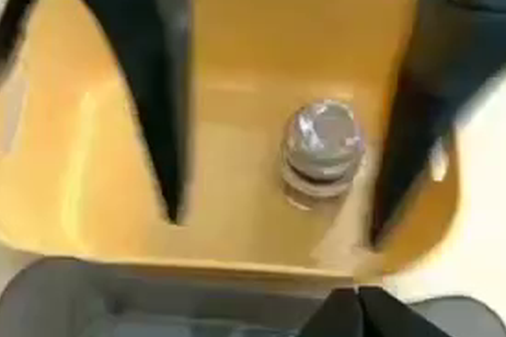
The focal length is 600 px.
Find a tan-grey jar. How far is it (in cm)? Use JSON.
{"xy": [322, 148], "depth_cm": 28.1}
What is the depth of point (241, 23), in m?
0.317
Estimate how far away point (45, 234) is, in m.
0.286
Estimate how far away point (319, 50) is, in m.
0.332
